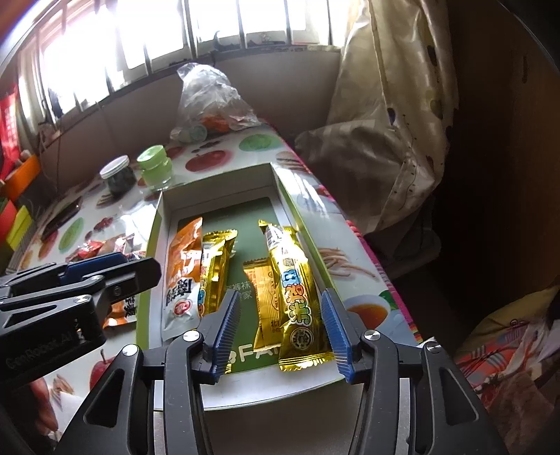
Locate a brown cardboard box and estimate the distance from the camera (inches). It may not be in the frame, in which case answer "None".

None

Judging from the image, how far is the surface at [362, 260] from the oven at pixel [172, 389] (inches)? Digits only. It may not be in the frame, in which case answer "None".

None

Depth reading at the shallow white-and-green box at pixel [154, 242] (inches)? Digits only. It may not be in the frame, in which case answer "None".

7.7

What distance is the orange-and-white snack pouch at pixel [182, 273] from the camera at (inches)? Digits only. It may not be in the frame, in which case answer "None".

6.7

